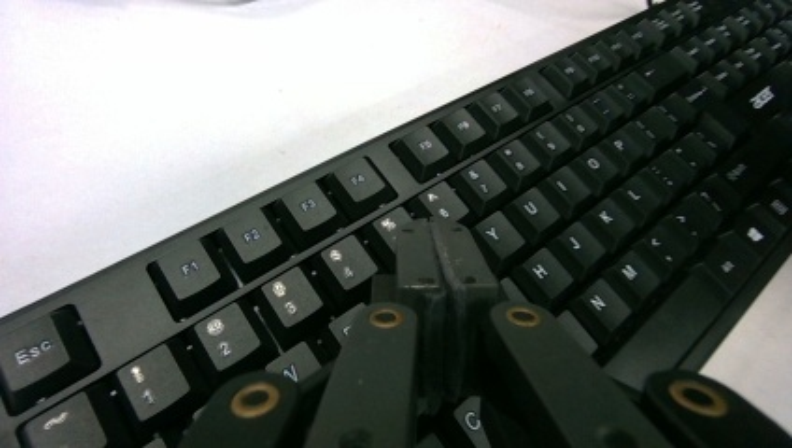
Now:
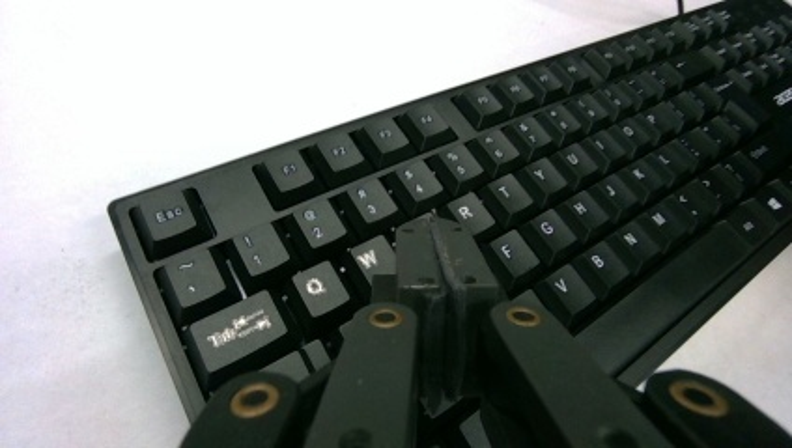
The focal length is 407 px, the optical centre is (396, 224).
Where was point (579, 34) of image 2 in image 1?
[540, 37]
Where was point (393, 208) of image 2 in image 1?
[317, 303]
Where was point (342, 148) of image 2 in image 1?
[255, 231]
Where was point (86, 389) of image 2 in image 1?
out of view
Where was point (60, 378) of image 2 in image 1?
out of view
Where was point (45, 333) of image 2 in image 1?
out of view
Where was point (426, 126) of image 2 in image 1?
[358, 187]
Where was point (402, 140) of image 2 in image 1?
[328, 211]
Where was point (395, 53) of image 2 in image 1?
[330, 81]
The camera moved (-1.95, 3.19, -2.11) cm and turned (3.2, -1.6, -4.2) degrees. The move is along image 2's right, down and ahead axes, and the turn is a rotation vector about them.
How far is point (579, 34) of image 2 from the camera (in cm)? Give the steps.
Same point in image 1: (540, 37)
Lens distortion: small
Corrected for the turn = (540, 37) rotated by (-3.2, 1.6, 4.2) degrees = (562, 73)
Shift in y = 73 - 34 = 39 px
Pixels from centre = 73 - 224 = -151 px
Depth = (focal length * move down - pixels from centre * move ahead) / shift = (407 * 3.19 - (-151) * (-2.11)) / 39 = (1298.33 - 318.61) / 39 = 979.72 / 39 = 25.1 cm
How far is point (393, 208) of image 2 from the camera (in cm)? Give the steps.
Same point in image 1: (317, 303)
Lens distortion: small
Corrected for the turn = (317, 303) rotated by (-3.2, 1.6, 4.2) degrees = (321, 321)
Shift in y = 321 - 208 = 113 px
Pixels from centre = 321 - 224 = 97 px
Depth = (focal length * move down - pixels from centre * move ahead) / shift = (407 * 3.19 - 97 * (-2.11)) / 113 = (1298.33 - (-204.67)) / 113 = 1503 / 113 = 13.3 cm
